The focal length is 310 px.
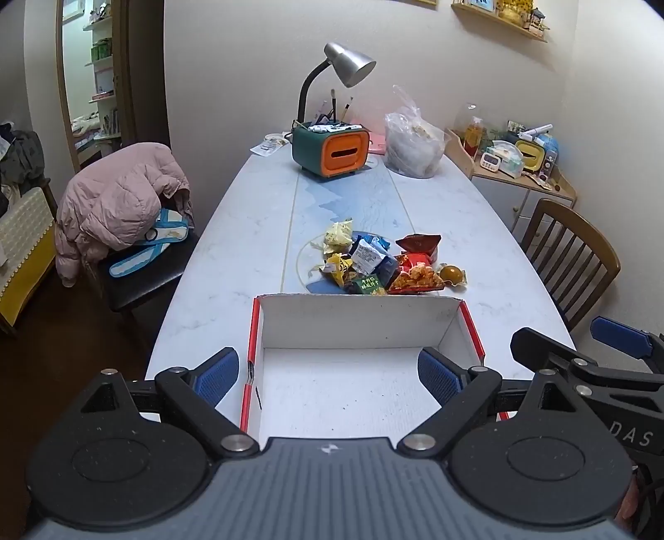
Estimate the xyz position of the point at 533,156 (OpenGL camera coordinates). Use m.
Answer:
(0.933, 0.548, -1.115)

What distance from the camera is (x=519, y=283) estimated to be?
619 mm

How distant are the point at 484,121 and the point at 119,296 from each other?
1647 millimetres

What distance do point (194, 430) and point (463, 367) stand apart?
0.40m

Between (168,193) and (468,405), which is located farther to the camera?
(168,193)

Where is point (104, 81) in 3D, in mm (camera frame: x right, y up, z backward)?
(-2232, 1950, -2022)

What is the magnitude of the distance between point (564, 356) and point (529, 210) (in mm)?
1298

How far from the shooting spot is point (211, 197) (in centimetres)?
147.0

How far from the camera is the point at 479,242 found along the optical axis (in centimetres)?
72.5

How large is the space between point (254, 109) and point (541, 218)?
1.30 meters

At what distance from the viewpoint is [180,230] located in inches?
44.09

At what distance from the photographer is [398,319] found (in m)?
0.43

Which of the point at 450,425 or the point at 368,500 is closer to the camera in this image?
the point at 368,500

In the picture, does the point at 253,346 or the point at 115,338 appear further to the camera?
the point at 115,338

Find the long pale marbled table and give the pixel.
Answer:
(233, 232)

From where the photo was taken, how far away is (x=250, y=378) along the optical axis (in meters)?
0.31

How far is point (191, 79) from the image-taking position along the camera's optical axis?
106.2 cm

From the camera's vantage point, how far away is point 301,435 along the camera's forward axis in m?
0.36
